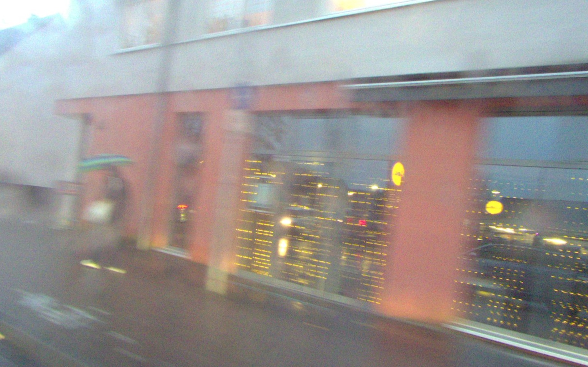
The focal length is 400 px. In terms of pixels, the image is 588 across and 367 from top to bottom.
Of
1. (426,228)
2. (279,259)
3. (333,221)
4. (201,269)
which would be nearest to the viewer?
(426,228)

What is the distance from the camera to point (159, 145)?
8730 mm

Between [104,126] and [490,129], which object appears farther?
[104,126]

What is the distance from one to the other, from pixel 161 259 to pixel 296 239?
9.91 ft

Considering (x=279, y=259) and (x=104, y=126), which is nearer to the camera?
(x=279, y=259)

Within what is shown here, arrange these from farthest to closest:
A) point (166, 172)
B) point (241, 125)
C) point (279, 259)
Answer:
1. point (166, 172)
2. point (279, 259)
3. point (241, 125)

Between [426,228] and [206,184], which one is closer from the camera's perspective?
[426,228]

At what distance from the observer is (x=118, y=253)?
6.25 m

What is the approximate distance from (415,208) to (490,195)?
94 centimetres

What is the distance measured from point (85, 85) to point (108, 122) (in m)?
1.51

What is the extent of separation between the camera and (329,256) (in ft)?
21.1

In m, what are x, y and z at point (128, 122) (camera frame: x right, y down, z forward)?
(-3.88, -1.39, 9.48)

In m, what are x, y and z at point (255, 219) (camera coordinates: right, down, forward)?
(-0.75, 0.67, 7.66)

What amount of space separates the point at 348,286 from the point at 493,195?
2469 millimetres

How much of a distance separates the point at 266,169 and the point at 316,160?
4.18 feet

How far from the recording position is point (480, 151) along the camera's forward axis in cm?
533

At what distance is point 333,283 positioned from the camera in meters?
6.39

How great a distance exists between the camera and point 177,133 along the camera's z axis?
28.4ft

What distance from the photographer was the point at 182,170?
869 cm

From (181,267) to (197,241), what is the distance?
57cm

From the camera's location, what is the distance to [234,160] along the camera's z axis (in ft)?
19.3

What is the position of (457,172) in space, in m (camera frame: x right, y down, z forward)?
(2.17, -0.13, 5.43)

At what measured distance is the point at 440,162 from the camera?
219 inches
